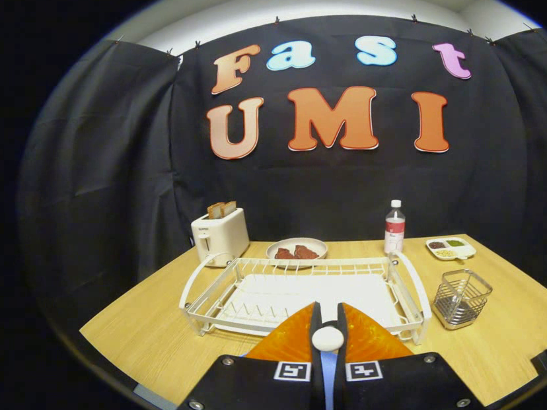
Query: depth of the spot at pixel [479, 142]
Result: Somewhere near 55.0 cm.
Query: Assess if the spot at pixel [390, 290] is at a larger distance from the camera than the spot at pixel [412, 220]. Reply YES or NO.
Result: NO
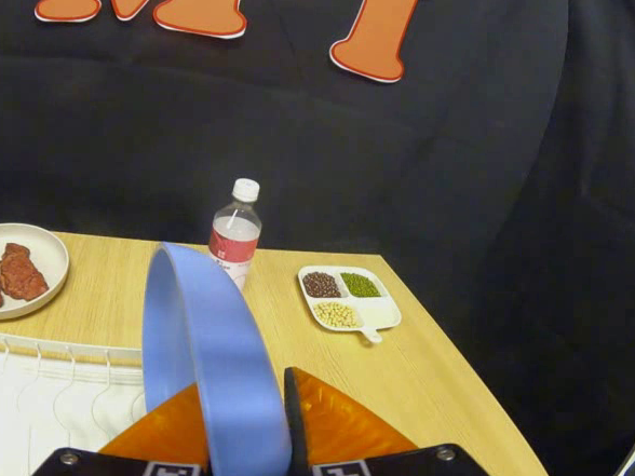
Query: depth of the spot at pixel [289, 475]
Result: Somewhere near 7.9 cm.
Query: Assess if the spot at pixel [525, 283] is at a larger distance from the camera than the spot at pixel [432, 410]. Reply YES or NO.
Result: YES
